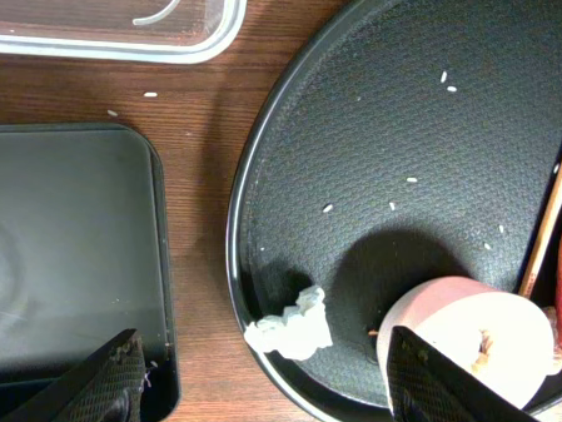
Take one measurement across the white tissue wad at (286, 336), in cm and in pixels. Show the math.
Physical size ≈ 4.8 cm
Endpoints: (262, 352), (324, 313)
Size in pixels = √((324 - 262)² + (352 - 313)²) = 73 px
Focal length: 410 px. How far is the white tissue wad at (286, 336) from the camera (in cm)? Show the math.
Depth = focal length × physical size / size in pixels = 410 × 4.8 / 73 = 27.0 cm
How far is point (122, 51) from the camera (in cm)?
21.9
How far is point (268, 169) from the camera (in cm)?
24.9
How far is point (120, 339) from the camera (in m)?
0.085
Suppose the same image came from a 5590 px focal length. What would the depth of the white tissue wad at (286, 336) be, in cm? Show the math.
Depth = focal length × physical size / size in pixels = 5590 × 4.8 / 73 = 367.6 cm
